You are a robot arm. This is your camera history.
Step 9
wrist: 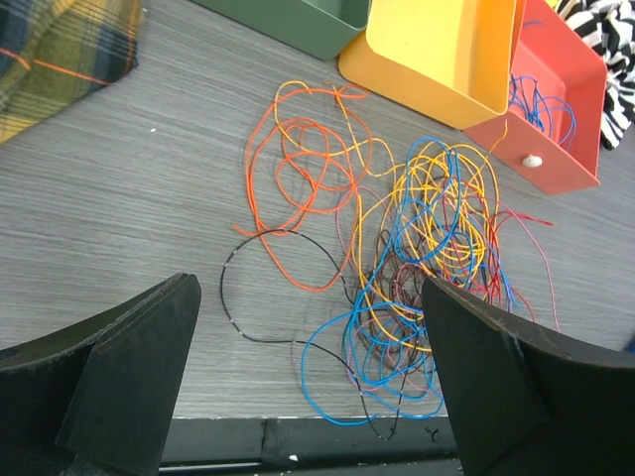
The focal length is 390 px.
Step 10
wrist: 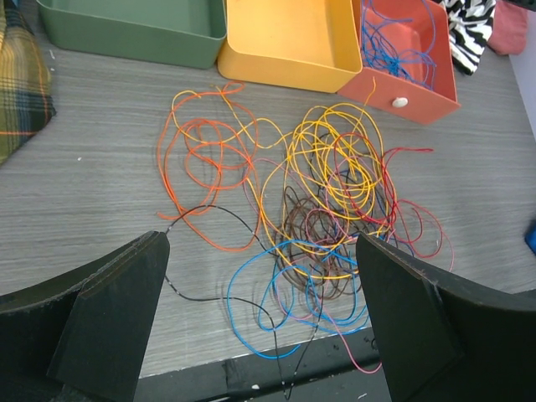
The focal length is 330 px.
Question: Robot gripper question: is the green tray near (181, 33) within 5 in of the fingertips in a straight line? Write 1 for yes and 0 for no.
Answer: 0

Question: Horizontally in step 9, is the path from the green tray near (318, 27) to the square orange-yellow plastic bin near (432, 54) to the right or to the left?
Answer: right

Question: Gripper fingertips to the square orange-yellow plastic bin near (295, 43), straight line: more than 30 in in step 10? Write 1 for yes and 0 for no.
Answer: 0

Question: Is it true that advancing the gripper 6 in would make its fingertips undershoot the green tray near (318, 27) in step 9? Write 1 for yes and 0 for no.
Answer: 1

